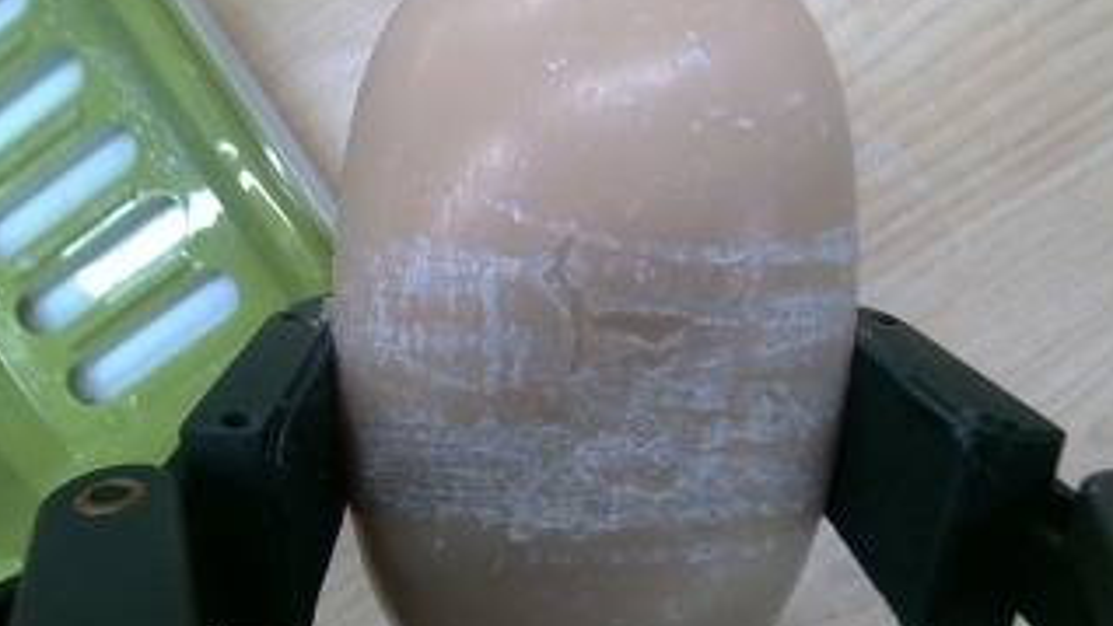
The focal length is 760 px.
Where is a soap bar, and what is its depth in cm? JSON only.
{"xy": [596, 302], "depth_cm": 6.8}
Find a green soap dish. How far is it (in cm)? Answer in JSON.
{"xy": [43, 201], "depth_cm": 15.2}
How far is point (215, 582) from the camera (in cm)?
7.0
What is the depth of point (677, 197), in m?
0.067
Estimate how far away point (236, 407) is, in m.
0.070
